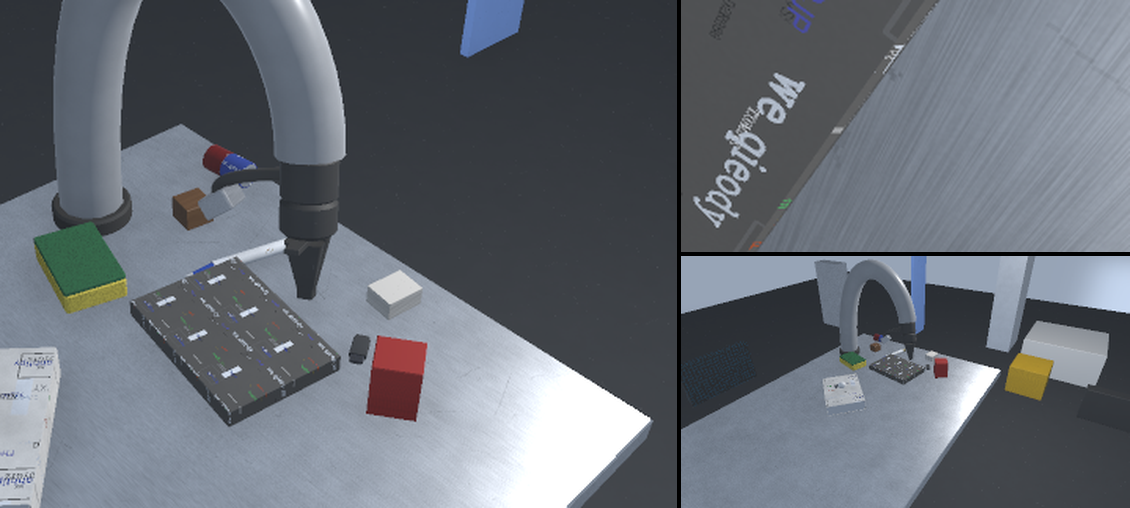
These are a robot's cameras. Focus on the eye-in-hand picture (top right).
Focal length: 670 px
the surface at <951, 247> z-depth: 11.3 cm
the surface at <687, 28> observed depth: 7.4 cm
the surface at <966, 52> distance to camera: 8.7 cm
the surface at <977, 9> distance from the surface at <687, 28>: 3.3 cm
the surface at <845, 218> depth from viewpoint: 11.9 cm
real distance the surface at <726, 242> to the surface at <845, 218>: 2.6 cm
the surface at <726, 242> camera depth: 9.7 cm
